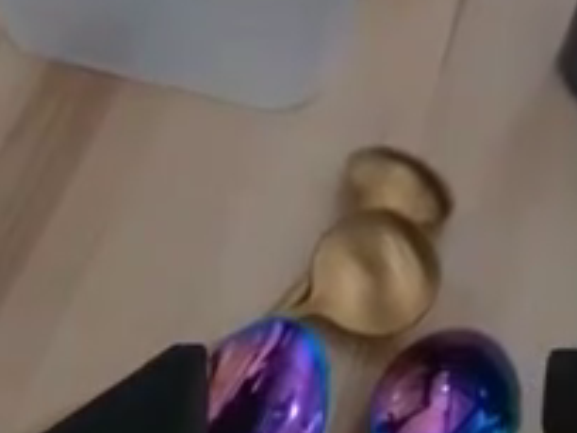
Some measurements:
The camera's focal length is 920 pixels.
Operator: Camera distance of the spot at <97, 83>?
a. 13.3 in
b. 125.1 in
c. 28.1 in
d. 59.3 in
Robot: a. 13.3 in
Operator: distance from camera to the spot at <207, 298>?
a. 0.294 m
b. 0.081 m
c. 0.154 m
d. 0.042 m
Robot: a. 0.294 m
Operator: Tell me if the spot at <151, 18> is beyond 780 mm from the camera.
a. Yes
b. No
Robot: b. No
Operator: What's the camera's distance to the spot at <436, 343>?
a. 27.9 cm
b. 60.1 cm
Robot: a. 27.9 cm
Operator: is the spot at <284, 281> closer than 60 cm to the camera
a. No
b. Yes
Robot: b. Yes
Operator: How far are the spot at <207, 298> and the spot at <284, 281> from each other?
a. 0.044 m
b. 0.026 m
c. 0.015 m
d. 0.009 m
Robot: b. 0.026 m
